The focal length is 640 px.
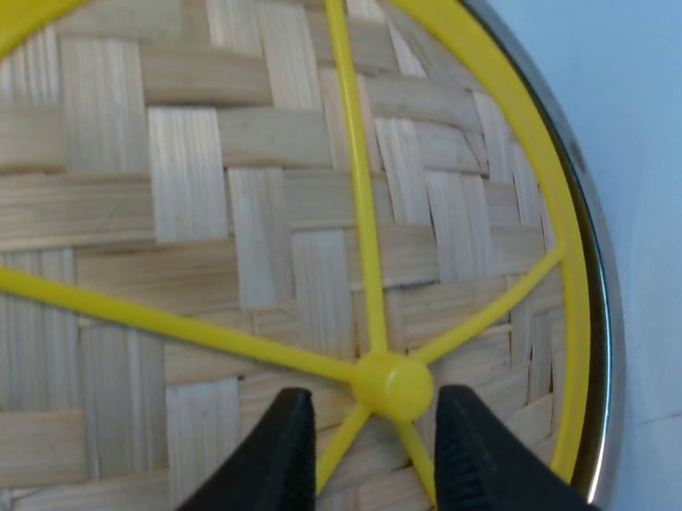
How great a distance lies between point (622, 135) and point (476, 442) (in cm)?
20.4

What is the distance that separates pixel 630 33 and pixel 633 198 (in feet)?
0.22

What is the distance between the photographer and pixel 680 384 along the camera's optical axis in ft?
0.76

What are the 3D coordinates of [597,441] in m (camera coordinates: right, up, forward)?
(0.090, -0.065, 0.224)

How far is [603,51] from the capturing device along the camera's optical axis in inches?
10.50

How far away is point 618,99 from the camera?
0.26 m

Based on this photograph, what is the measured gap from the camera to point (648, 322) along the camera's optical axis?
244 mm

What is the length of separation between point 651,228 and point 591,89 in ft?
0.22

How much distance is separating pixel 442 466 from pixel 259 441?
0.04 metres

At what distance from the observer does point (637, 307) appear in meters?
0.25

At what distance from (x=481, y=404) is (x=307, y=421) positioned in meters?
0.03

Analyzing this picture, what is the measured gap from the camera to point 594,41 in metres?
0.27

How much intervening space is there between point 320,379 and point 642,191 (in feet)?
0.53

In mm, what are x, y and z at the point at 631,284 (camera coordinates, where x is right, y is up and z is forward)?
(114, -11, 251)

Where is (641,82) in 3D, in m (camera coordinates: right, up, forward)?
(0.118, 0.068, 0.253)

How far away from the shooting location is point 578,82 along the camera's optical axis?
0.904 ft

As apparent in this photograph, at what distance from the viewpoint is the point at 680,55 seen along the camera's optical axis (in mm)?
239

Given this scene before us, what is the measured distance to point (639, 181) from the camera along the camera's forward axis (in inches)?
9.87
